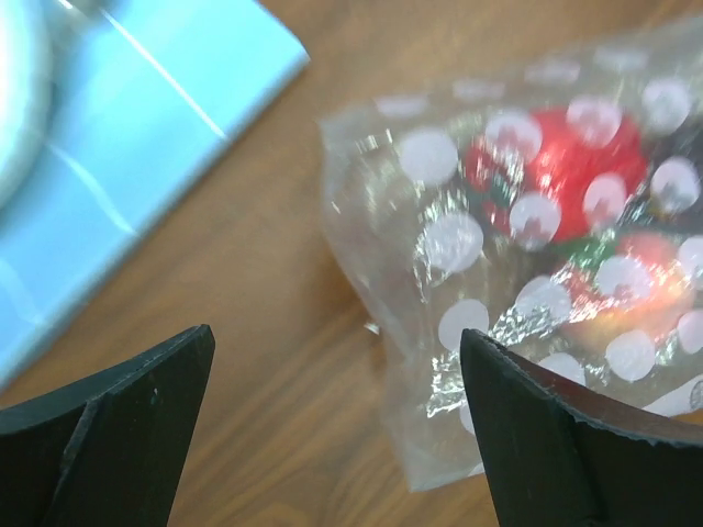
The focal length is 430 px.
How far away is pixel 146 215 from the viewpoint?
280mm

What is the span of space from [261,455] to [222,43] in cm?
27.9

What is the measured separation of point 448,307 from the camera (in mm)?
221

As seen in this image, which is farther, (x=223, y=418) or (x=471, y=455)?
(x=223, y=418)

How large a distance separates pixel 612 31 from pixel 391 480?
1.119 ft

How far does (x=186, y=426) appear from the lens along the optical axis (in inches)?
4.93

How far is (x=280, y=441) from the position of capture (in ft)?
0.983

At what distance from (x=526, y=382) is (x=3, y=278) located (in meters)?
0.338

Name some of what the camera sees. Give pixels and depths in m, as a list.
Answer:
- bag (516, 253): 0.220 m

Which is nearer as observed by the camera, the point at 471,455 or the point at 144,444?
the point at 144,444

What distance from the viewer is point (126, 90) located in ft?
0.916

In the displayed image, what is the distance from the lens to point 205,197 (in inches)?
11.34

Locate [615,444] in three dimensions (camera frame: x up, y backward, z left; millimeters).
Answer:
(-26, -62, -37)

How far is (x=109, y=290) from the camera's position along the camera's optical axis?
11.50 inches

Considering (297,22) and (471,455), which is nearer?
(471,455)

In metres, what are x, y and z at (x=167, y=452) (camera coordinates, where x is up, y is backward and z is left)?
(-0.049, -0.112, 0.051)

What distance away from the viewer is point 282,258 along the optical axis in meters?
0.291

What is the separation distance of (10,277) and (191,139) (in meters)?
0.156
